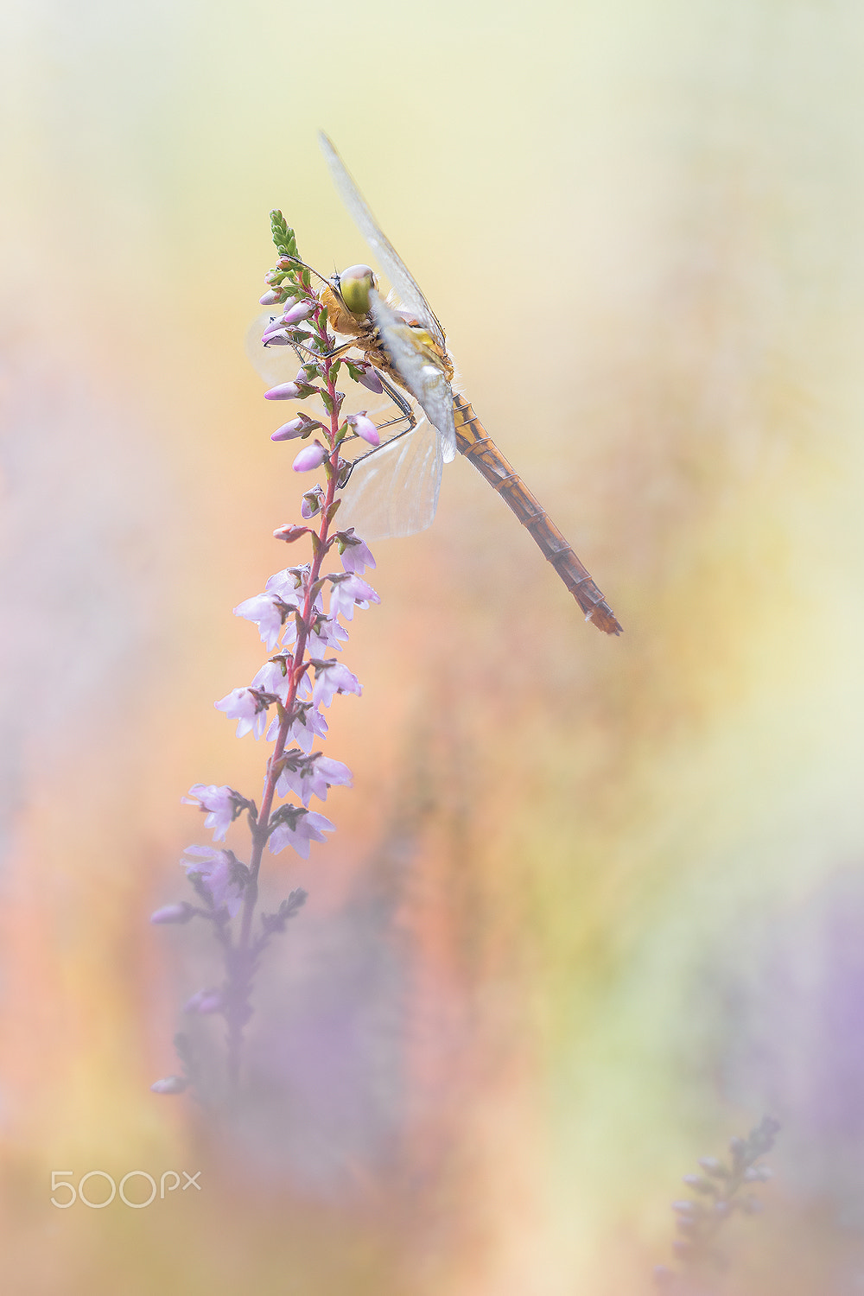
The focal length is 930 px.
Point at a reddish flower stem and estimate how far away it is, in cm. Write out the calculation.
Location: (238, 954)
Edge pixels: (232, 1103), (323, 313)
Apparent span = √((323 - 232)² + (1103 - 313)²) = 795 px
Actual span ≈ 8.7 cm
Distance from the camera = focal length · actual span / apparent span = 930 · 8.7 / 795 = 10.2 cm
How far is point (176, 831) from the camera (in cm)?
14.2
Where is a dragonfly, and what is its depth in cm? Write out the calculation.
Location: (447, 412)
Edge pixels: (319, 136), (610, 634)
Apparent span = √((610 - 319)² + (634 - 136)²) = 577 px
Actual span ≈ 7.1 cm
Distance from the camera = focal length · actual span / apparent span = 930 · 7.1 / 577 = 11.4 cm
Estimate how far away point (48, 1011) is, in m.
0.131
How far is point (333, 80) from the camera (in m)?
0.160
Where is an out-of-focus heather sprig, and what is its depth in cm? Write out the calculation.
Location: (280, 684)
Edge pixels: (228, 1099), (280, 218)
Apparent span = √((280 - 228)² + (1099 - 218)²) = 883 px
Actual span ≈ 9.5 cm
Distance from the camera = focal length · actual span / apparent span = 930 · 9.5 / 883 = 10.0 cm
